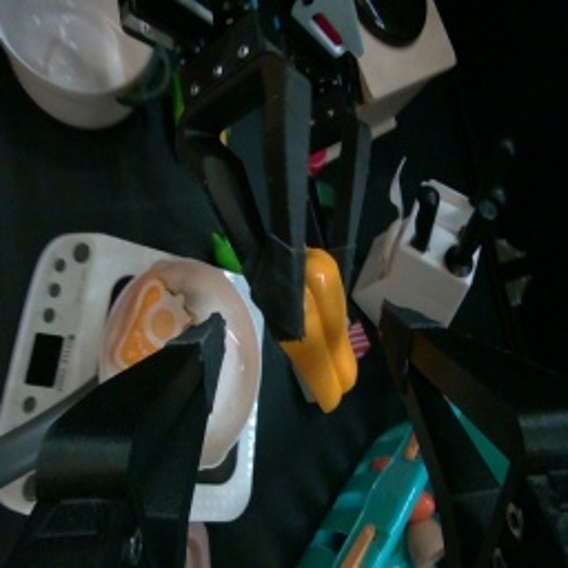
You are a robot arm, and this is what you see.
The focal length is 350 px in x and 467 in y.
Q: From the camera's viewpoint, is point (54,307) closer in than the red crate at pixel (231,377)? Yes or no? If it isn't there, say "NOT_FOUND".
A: NOT_FOUND
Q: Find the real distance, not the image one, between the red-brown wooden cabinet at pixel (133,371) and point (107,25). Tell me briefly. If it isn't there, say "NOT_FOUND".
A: NOT_FOUND
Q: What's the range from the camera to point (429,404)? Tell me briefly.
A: It's 0.12 m away.
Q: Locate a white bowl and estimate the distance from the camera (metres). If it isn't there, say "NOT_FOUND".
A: (78,56), 0.29 m
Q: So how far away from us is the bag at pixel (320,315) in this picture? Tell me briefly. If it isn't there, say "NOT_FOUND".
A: NOT_FOUND
